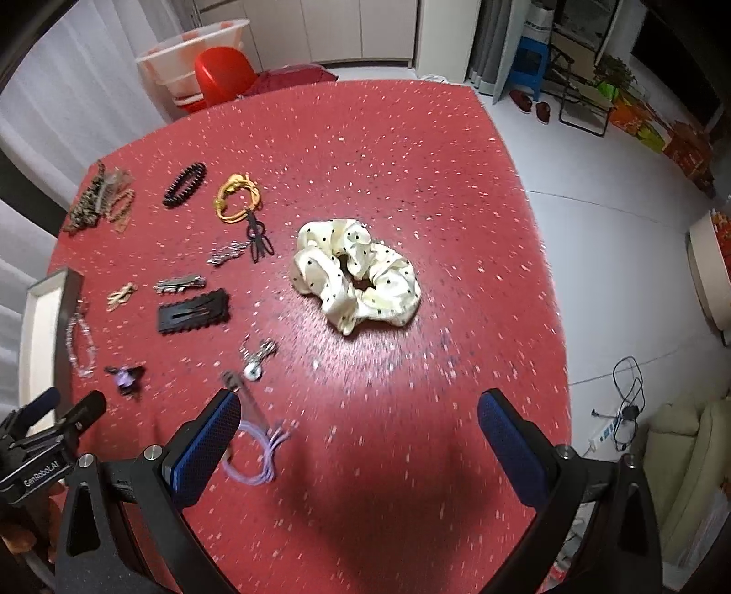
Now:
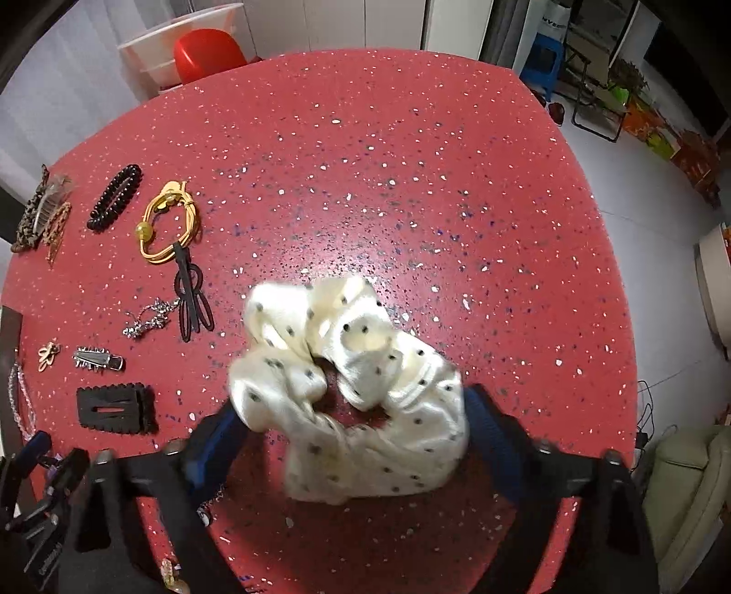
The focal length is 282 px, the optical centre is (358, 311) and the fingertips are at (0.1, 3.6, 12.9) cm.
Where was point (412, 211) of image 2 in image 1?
[387, 191]
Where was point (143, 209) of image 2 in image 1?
[215, 191]
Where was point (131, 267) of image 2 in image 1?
[208, 227]
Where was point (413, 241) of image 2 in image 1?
[386, 206]
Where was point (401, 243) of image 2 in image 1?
[379, 207]
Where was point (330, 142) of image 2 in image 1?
[338, 152]
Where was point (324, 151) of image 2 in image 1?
[335, 157]
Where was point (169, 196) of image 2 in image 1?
[235, 183]
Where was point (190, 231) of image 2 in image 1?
[255, 203]
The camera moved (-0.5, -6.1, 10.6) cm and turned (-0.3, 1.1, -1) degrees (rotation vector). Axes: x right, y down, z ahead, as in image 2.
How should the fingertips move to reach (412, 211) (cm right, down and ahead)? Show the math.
Same point in image 1: (387, 191)
Lens distortion: small
With the camera's turn undone = (387, 191) rotated by (0.3, -1.1, 1) degrees = (384, 190)
Shift in x = 384 − 412 = -28 px
Pixels from centre = 384 − 358 = 26 px
Depth = (focal length × move right − pixels from centre × move ahead) ÷ shift = (282 × (-0.5) − 26 × 10.6) ÷ (-28) = (-141 − 275.6) ÷ (-28) = -416.6 ÷ (-28) = 14.9 cm
Right of the camera ≈ 3.1 cm
Down from the camera ≈ -5.6 cm
From the fingertips = (right, down, depth) − fingertips = (3.1, -5.6, 14.9) − (0.1, 3.6, 12.9) = (3.0, -9.2, 2.0) cm
Would the fingertips close on that exact spot? no
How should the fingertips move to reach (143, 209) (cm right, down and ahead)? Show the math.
Same point in image 1: (215, 191)
Lens distortion: too large to triangulate
Depth by eye ≈ 15.2 cm
Right of the camera ≈ -15.8 cm
Down from the camera ≈ -7.5 cm
From the fingertips = (right, down, depth) − fingertips = (-15.8, -7.5, 15.2) − (0.1, 3.6, 12.9) = (-15.9, -11.1, 2.3) cm
Would the fingertips close on that exact spot? no
